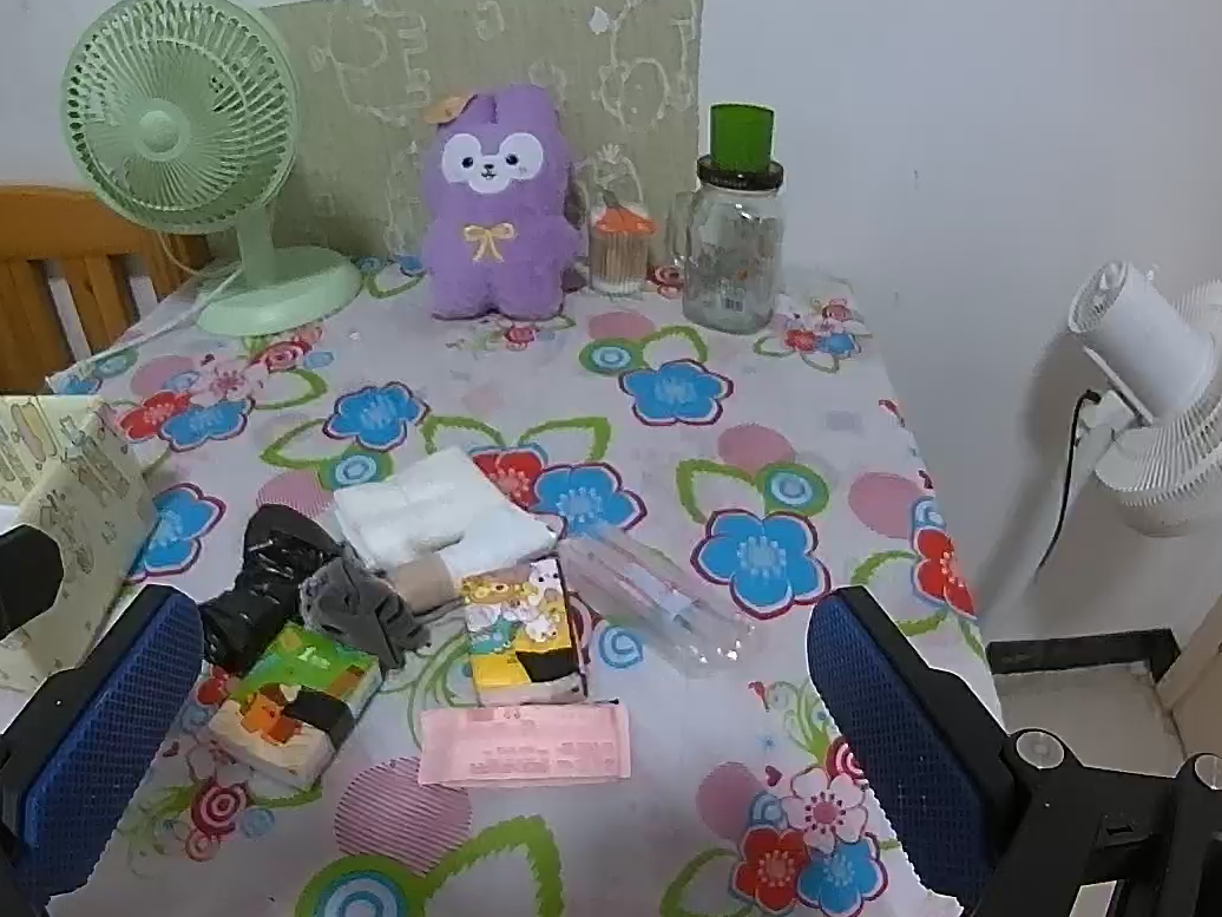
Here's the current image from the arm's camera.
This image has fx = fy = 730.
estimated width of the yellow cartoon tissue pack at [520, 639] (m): 0.047
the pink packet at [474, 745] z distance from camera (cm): 28.9
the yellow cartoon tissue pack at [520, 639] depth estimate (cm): 32.1
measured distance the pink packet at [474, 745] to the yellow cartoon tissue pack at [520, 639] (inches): 2.2
